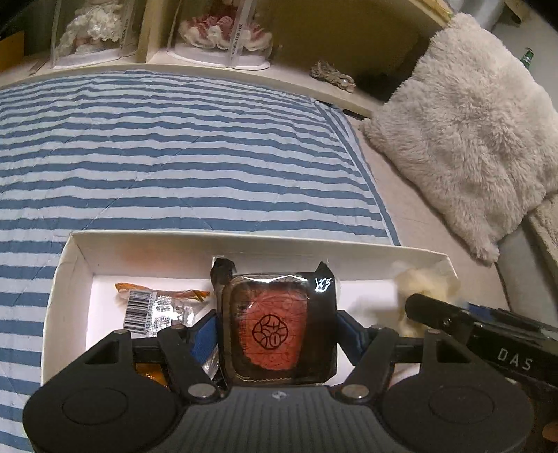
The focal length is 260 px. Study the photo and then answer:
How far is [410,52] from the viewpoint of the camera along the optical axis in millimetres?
511

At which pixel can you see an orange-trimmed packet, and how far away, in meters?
(157, 307), 0.131 meters

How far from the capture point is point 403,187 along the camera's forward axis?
0.380m

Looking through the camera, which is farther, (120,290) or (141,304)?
(120,290)

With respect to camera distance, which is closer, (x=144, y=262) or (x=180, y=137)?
(x=144, y=262)

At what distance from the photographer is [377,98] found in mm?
532

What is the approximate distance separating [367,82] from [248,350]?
75.4 cm

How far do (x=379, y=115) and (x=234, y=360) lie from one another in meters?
0.441

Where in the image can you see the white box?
[78,251]

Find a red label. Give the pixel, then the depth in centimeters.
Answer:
(276, 324), 13.1 centimeters

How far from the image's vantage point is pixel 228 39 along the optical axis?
306mm

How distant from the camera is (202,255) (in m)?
0.158

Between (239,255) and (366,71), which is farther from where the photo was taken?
(366,71)

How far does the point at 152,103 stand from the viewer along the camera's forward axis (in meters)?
0.248

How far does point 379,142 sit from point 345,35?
0.382m

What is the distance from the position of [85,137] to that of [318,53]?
59.4 cm

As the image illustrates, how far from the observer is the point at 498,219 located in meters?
0.324

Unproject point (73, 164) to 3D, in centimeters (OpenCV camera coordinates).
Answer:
(-19.0, -8.3, 17.5)

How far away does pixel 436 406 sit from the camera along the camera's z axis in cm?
4.7

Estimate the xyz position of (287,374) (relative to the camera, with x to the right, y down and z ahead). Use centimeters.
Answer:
(0.5, 6.3, 12.5)
